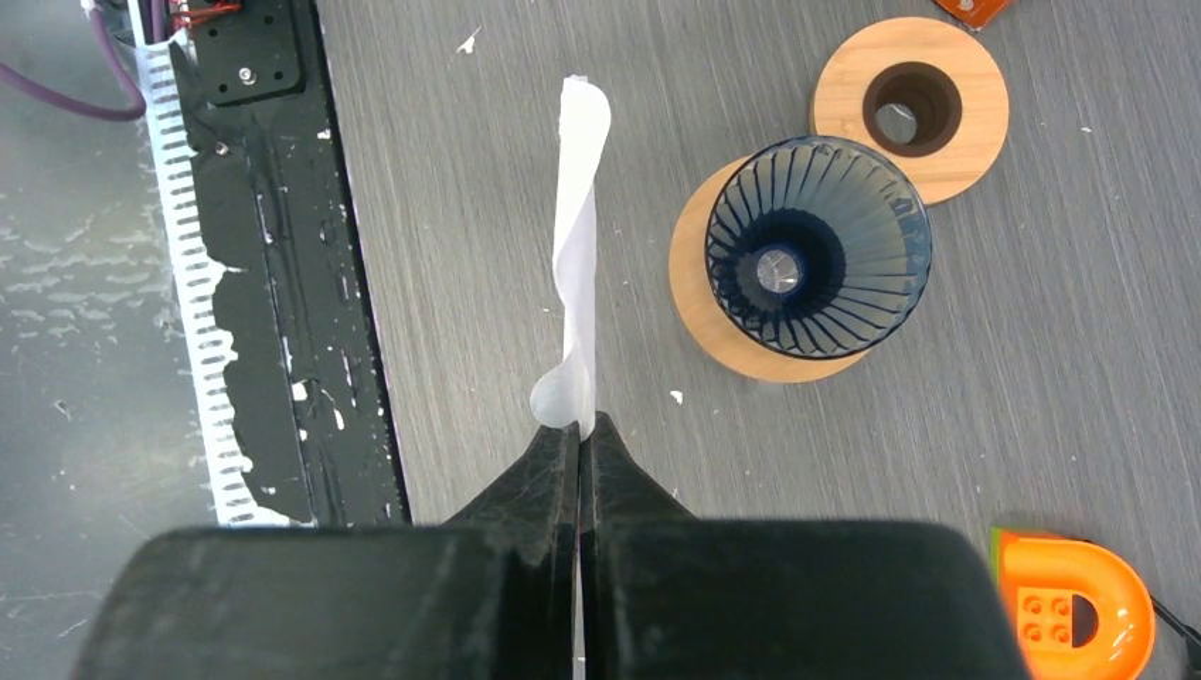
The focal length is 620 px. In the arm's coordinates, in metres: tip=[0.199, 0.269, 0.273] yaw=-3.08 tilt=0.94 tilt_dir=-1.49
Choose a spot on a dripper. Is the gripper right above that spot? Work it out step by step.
Dripper: pixel (819, 264)
Where the gripper would land: (595, 402)
Gap right in the picture ≈ 0.117 m
Gap up in the picture ≈ 0.073 m
Picture right, in the arm's axes = (cos(yaw), sin(yaw)) = (cos(-3.08), sin(-3.08)) = (-0.998, -0.062)
Picture up, in the arm's axes = (-sin(yaw), cos(yaw)) = (0.062, -0.998)
Move = gap right × picture right + gap up × picture up = 0.117 × (-0.998, -0.062) + 0.073 × (0.062, -0.998) = (-0.112, -0.080) m
Target = tip + move = (0.199, 0.269) + (-0.112, -0.080) = (0.087, 0.189) m
Length of the move = √((-0.112)² + (-0.080)²) = 0.138 m
Lined up (within 0.02 m)? 0.138 ≥ 0.02, so no
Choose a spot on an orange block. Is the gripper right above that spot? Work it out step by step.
Orange block: pixel (1071, 604)
Where the gripper would land: (595, 402)
Gap right in the picture ≈ 0.285 m
Gap up in the picture ≈ -0.120 m
Picture right, in the arm's axes = (cos(yaw), sin(yaw)) = (cos(-3.08), sin(-3.08)) = (-0.998, -0.062)
Picture up, in the arm's axes = (-sin(yaw), cos(yaw)) = (0.062, -0.998)
Move = gap right × picture right + gap up × picture up = 0.285 × (-0.998, -0.062) + (-0.120) × (0.062, -0.998) = (-0.292, 0.102) m
Target = tip + move = (0.199, 0.269) + (-0.292, 0.102) = (-0.093, 0.371) m
Length of the move = √((-0.292)² + 0.102²) = 0.309 m
Lined up (within 0.02 m)? 0.309 ≥ 0.02, so no
